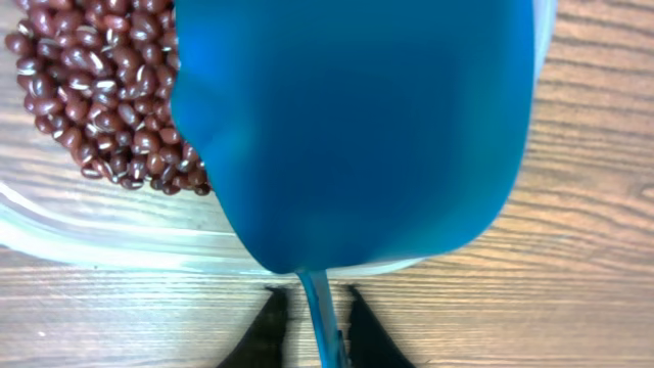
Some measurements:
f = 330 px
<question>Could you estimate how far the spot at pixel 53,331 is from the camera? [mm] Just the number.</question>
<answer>202</answer>
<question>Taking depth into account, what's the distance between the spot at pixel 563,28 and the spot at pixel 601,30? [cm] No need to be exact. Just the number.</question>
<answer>2</answer>
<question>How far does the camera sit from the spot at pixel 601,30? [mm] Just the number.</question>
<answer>159</answer>
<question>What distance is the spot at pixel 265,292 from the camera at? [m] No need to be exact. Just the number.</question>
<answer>0.21</answer>
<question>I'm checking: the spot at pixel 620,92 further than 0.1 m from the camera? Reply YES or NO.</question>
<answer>YES</answer>
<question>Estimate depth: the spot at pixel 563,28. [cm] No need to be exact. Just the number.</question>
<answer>16</answer>
